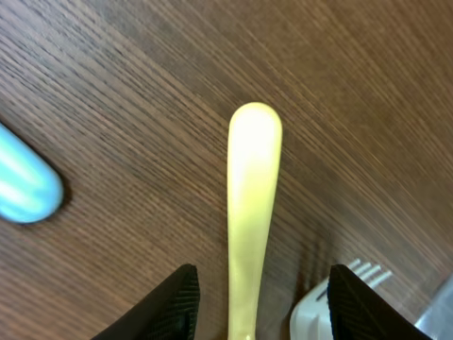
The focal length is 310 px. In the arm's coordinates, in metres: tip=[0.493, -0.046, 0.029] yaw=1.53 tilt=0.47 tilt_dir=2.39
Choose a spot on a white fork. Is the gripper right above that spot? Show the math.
White fork: pixel (310, 320)
Spot straight below the gripper: (238, 243)
Error right in the image ≈ 0.037 m
Error up in the image ≈ -0.044 m
Image right, in the arm's axes = (cos(yaw), sin(yaw)) = (cos(1.53), sin(1.53)) = (0.041, 0.999)
Image up, in the arm's axes = (-sin(yaw), cos(yaw)) = (-0.999, 0.041)
Move = error right × image right + error up × image up = 0.037 × (0.041, 0.999) + (-0.044) × (-0.999, 0.041) = (0.045, 0.035) m
Goal = tip + move = (0.493, -0.046) + (0.045, 0.035) = (0.538, -0.011) m
Length of the move = √(0.045² + 0.035²) = 0.057 m
Lined up (within 0.02 m)? 0.057 ≥ 0.02, so no
